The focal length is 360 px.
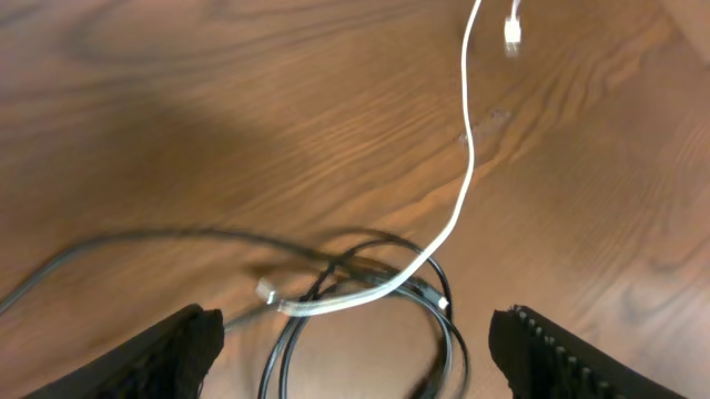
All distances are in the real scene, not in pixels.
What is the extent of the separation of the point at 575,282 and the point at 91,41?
0.465 m

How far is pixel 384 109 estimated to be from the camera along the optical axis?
333mm

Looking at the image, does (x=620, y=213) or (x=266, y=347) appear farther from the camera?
(x=620, y=213)

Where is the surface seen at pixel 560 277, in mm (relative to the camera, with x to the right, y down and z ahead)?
(199, 76, 352)

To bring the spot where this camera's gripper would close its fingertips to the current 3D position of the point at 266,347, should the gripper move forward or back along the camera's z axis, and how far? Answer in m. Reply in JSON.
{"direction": "forward", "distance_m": 0.148}

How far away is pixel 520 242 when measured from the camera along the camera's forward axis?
347mm

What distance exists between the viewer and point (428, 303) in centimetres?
29.0

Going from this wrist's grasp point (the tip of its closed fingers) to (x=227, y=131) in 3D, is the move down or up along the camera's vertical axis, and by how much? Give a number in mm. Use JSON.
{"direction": "up", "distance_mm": 86}

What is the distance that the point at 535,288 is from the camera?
337mm

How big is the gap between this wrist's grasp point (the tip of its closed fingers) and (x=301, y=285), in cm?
17.5

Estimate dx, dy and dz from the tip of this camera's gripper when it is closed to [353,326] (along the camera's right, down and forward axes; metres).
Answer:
(-0.002, 0.060, 0.172)

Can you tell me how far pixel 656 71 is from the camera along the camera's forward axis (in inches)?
20.76

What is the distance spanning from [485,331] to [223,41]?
327 mm

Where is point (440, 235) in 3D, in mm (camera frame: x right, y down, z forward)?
(73, 31, 316)

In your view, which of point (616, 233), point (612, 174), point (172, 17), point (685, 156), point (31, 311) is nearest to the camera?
point (31, 311)

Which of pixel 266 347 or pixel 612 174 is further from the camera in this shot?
pixel 612 174

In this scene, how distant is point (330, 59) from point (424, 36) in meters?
0.117

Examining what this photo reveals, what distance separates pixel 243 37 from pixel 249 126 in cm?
8.4

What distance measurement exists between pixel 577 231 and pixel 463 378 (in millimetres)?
205

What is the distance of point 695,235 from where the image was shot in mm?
448

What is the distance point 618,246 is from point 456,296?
0.224 m

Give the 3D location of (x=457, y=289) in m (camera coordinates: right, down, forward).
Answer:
(0.085, 0.077, 0.307)

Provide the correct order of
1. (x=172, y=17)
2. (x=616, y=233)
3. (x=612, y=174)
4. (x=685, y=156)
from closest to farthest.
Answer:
1. (x=172, y=17)
2. (x=616, y=233)
3. (x=612, y=174)
4. (x=685, y=156)

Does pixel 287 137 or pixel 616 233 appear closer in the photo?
pixel 287 137

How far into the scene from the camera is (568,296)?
34.9cm

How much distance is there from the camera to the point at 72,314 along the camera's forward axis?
0.693 ft

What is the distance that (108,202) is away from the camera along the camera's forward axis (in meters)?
0.234
